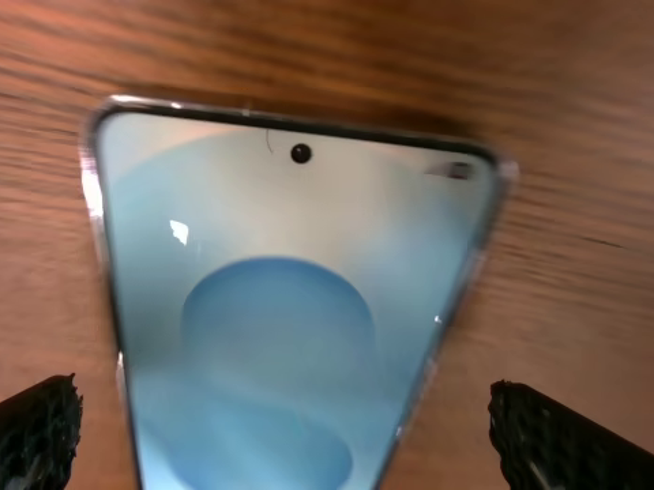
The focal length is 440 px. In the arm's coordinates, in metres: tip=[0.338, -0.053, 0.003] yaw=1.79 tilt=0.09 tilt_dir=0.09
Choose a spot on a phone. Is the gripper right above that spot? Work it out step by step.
Phone: at (290, 229)
Going straight down, the gripper lands at: (290, 369)
Offset right in the image ≈ 0.000 m
Offset up in the image ≈ 0.038 m
Image right, in the arm's axes = (cos(yaw), sin(yaw)) = (cos(1.79), sin(1.79)) = (-0.217, 0.976)
Image up, in the arm's axes = (-sin(yaw), cos(yaw)) = (-0.976, -0.217)
Move = offset right × image right + offset up × image up = 0.000 × (-0.217, 0.976) + 0.038 × (-0.976, -0.217) = (-0.037, -0.008) m
Goal = tip + move = (0.338, -0.053) + (-0.037, -0.008) = (0.301, -0.061) m
Distance to move = √((-0.037)² + (-0.008)²) = 0.038 m
Lined up (within 0.02 m)? 0.038 ≥ 0.02, so no
